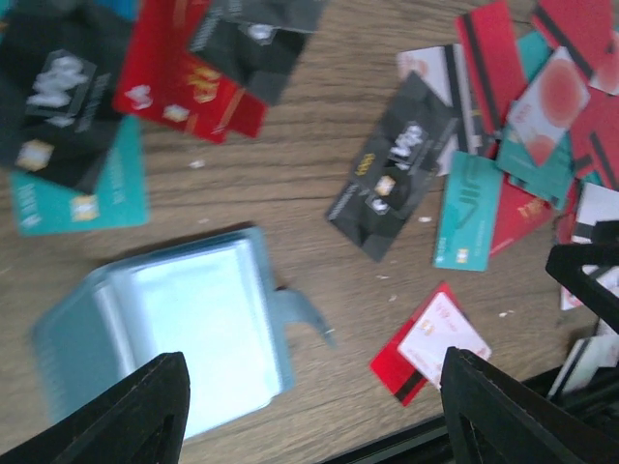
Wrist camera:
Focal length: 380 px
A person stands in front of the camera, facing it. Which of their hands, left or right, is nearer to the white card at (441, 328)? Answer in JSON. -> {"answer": "left"}
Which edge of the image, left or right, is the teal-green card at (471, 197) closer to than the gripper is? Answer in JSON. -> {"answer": "right"}
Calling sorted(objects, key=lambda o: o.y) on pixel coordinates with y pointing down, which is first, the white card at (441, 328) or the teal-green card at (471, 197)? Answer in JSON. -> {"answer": "the teal-green card"}
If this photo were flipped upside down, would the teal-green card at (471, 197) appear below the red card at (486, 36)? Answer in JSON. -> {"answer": "no"}
